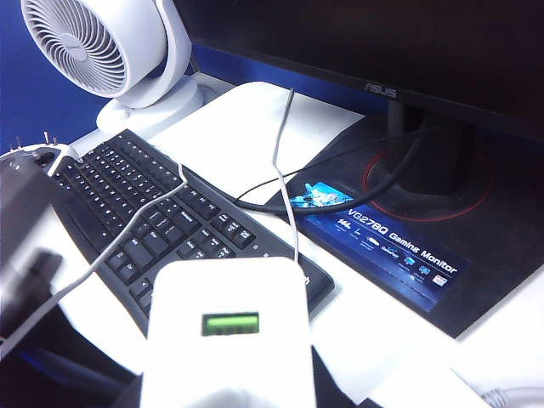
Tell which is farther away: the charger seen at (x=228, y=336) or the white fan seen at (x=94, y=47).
The white fan.
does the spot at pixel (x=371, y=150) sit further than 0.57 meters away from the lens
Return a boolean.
False
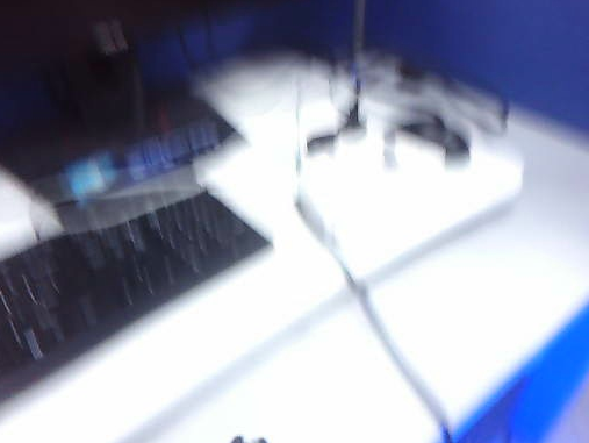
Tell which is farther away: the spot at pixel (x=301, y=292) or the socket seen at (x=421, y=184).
The socket seen at (x=421, y=184).
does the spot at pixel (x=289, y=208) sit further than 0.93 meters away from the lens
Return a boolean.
False
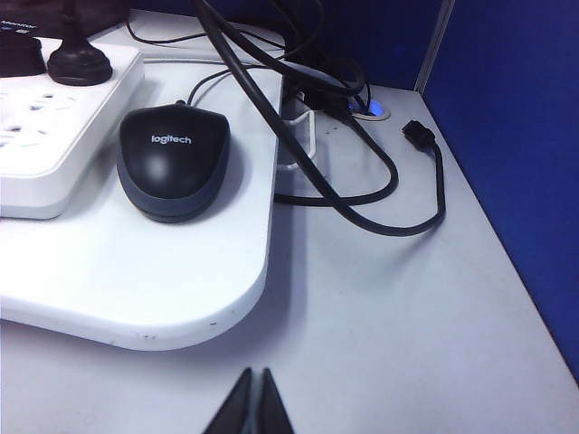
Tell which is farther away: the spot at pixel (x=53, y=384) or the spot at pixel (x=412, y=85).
The spot at pixel (x=412, y=85).
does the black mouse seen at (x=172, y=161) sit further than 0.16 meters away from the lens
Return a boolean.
True
